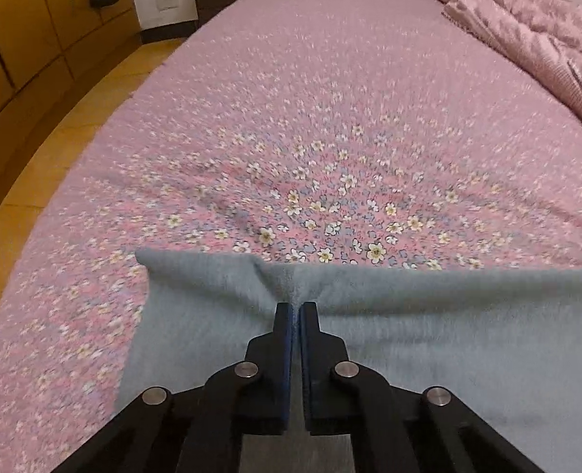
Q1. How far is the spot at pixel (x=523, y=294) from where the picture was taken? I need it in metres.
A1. The depth is 0.147 meters.

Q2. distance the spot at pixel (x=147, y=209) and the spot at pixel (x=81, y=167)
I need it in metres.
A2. About 0.139 meters.

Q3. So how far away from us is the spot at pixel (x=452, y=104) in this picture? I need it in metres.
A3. About 0.289 meters.

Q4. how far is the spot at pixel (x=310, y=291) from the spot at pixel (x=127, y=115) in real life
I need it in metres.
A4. I get 0.312 meters.

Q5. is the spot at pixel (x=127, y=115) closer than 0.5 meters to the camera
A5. Yep

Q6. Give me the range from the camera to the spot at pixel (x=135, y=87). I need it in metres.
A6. About 1.301 meters from the camera.

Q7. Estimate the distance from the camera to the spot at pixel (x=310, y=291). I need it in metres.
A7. Roughly 0.146 meters.

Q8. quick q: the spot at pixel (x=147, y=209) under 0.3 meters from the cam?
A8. Yep

